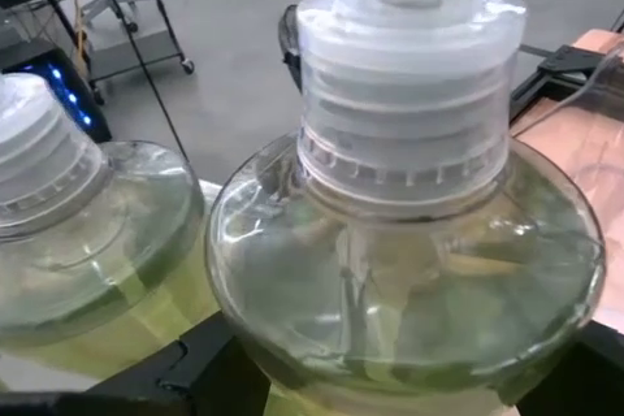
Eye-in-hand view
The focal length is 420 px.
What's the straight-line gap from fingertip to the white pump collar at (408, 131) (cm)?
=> 5.9
